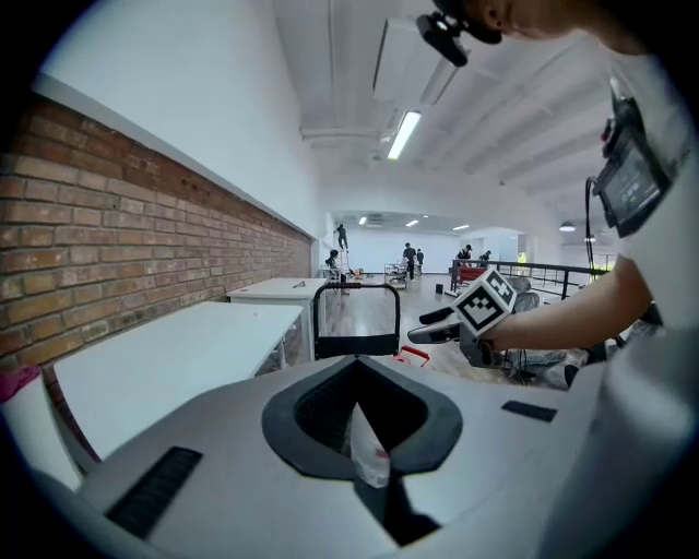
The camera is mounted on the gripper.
Q1. Range to pixel [454, 264]? Roughly is fine.
A1. 3.8 metres

Q2. What's the z-distance of pixel [367, 351] from the camera? Roughly is fine.
A2. 0.9 metres

Q3. Camera-to-pixel [384, 165] range? Roughly is fine.
A3. 3.3 metres

Q4. I need to know if pixel [411, 155] is closer than 7 metres to the camera. Reply YES or NO.
A4. YES

Q5. Let me know the depth of pixel [301, 192]. Roughly is fine.
A5. 2.2 metres

Q6. In the actual world, pixel [363, 180] is how far from pixel [411, 155]? Roughly is fine.
A6. 1.2 metres

Q7. how far apart pixel [454, 264] and pixel [384, 165]
Roughly is fine.
A7. 3.0 metres

